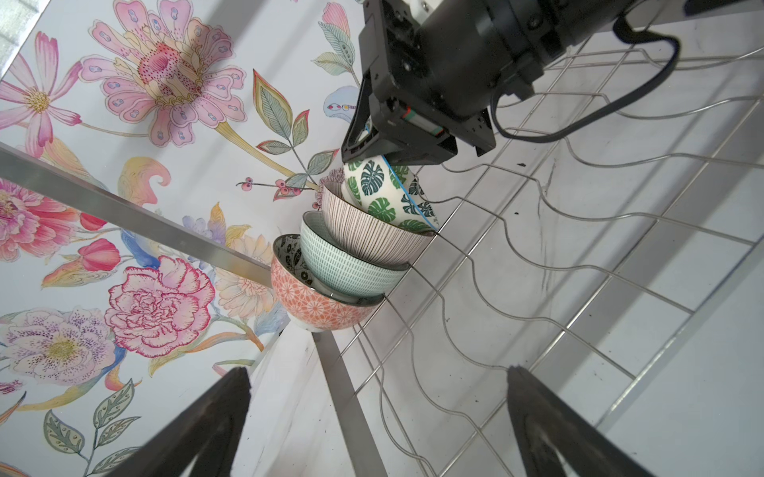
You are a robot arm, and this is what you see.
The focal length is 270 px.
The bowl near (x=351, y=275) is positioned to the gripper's left.
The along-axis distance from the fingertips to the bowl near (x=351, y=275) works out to 0.117 metres.
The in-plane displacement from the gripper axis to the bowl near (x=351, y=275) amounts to 0.019 metres to the left and 0.038 metres down.
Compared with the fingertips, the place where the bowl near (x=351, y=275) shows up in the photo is higher.
